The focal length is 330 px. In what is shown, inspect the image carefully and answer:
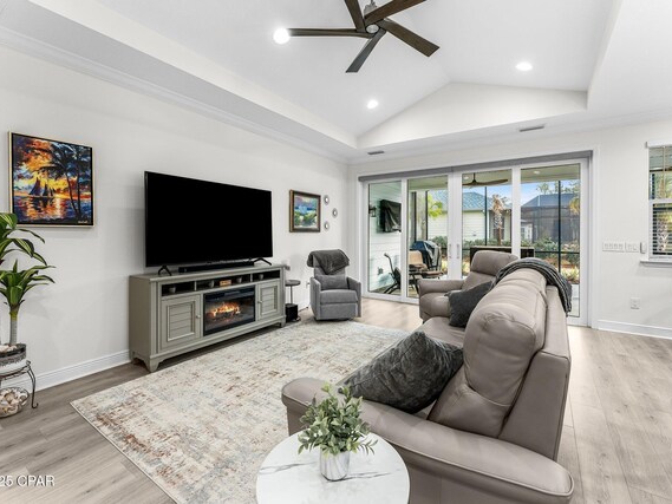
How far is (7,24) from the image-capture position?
7.84 ft

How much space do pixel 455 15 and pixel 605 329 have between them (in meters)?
4.11

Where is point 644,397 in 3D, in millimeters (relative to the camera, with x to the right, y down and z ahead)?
(2344, 1101, 2392)

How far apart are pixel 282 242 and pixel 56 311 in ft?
8.85

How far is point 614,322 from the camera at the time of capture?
400cm

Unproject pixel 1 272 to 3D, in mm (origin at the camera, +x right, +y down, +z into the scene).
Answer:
(-2273, 135, 2312)

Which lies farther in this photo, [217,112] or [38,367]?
[217,112]

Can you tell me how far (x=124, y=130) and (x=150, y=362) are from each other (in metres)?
2.16

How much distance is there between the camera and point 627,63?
270 cm

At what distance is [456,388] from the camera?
1.10 metres

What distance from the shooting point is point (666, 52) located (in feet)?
8.22

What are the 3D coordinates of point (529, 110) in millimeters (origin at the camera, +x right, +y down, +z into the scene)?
(2411, -1760, 3959)

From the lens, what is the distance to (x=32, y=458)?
74.0 inches

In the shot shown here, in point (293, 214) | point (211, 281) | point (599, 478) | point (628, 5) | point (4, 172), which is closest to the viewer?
point (599, 478)

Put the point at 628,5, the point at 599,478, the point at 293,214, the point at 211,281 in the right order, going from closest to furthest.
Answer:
the point at 599,478 < the point at 628,5 < the point at 211,281 < the point at 293,214

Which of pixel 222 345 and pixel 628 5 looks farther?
pixel 222 345

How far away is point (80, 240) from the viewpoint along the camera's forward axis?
114 inches

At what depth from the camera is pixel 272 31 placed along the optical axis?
3071 millimetres

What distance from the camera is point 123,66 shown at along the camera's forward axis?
2921 mm

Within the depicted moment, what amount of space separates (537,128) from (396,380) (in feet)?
14.5

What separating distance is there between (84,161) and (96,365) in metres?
1.79

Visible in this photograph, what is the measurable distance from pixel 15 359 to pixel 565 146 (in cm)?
601

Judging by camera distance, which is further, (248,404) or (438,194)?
(438,194)
